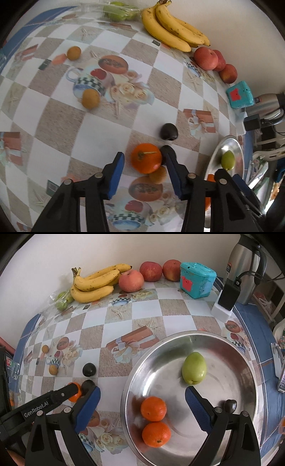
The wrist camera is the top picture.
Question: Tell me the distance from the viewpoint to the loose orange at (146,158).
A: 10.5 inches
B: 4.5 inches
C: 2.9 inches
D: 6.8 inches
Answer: B

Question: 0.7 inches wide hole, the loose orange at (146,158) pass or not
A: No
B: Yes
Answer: A

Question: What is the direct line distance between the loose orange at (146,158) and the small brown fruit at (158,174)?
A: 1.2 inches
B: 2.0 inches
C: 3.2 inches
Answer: A

